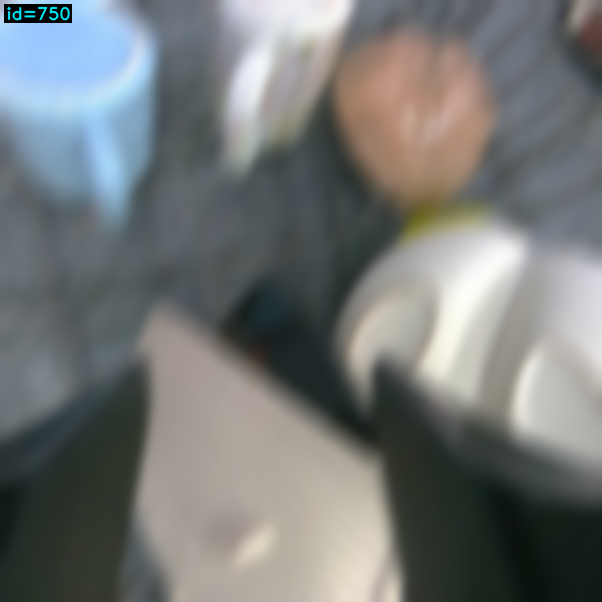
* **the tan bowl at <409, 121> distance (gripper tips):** 24.2 cm
